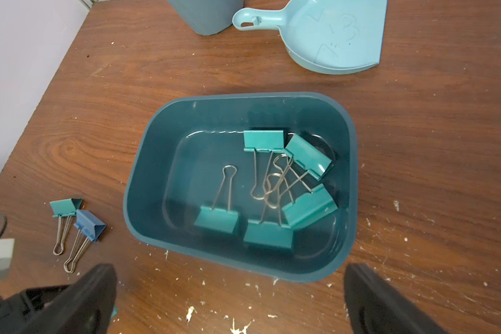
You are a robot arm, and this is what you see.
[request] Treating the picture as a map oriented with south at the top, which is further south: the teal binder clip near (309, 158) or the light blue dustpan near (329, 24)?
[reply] the light blue dustpan
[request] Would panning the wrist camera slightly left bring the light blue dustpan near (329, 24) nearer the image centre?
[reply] no
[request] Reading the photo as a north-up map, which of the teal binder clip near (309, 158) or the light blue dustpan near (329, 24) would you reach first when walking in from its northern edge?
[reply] the light blue dustpan
